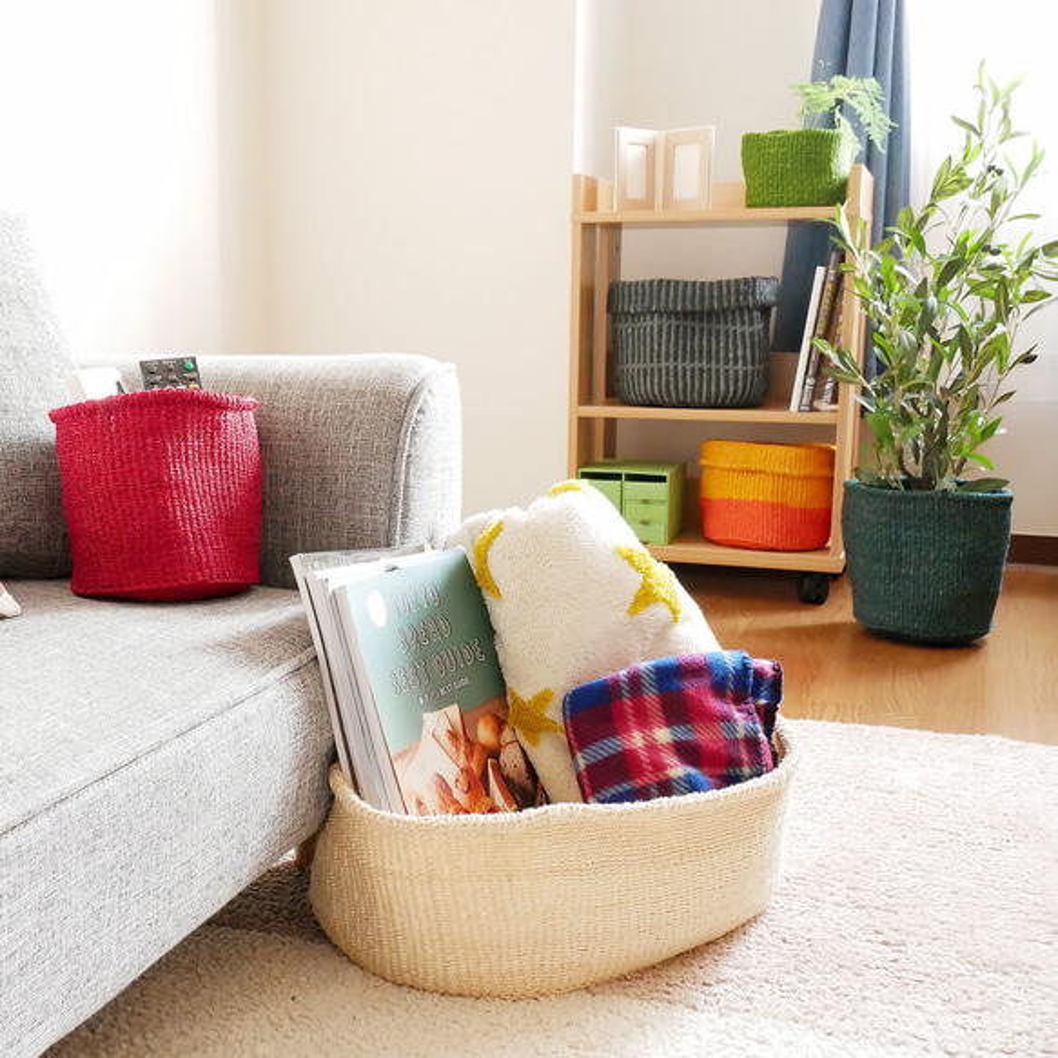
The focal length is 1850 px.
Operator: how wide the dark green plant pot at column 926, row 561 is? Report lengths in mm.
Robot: About 276 mm.
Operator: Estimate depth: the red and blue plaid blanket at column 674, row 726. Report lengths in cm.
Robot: About 189.4 cm.
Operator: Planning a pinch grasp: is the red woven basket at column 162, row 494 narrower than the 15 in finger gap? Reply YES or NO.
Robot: YES.
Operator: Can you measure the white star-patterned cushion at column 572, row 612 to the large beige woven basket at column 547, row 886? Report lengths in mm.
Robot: About 303 mm.
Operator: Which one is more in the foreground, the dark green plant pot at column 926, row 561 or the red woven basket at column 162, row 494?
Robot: The red woven basket.
